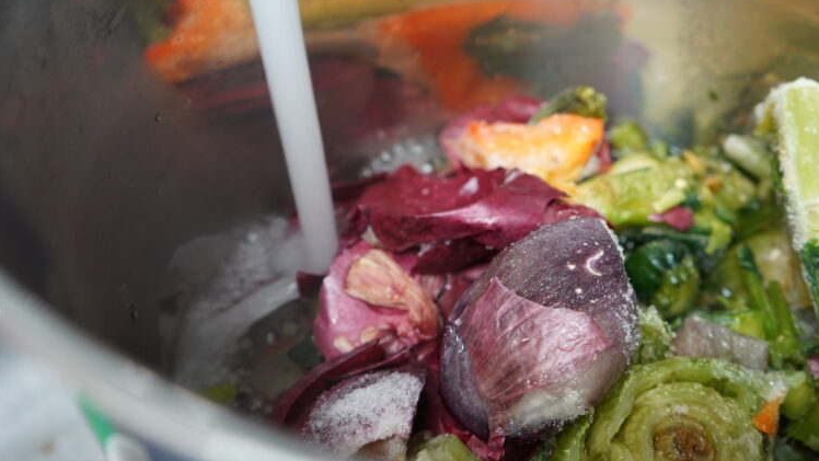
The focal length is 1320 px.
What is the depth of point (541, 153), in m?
0.488
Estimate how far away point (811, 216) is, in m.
0.440
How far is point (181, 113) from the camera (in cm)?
45.4
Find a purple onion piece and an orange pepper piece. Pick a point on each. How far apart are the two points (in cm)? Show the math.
Purple onion piece: at (540, 332), depth ≈ 37.6 cm
Orange pepper piece: at (532, 147), depth ≈ 49.1 cm
Offset across the image ≈ 5.3 cm
Depth offset = 49.1 - 37.6 = 11.5 cm
Distance = sqrt(offset across the image^2 + depth offset^2) = sqrt(5.3^2 + 11.5^2) = 12.7 cm
